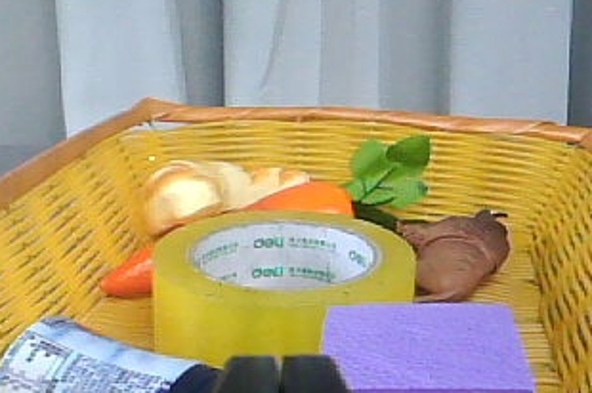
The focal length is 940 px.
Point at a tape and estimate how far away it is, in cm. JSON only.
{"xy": [277, 264], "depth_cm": 42.9}
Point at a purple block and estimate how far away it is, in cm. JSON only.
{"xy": [440, 378], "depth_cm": 26.4}
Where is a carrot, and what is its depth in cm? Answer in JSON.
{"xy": [128, 279], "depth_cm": 45.1}
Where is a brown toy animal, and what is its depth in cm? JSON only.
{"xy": [461, 250], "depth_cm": 45.9}
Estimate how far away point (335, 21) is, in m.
0.736
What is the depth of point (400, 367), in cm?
27.1
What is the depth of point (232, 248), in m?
0.422
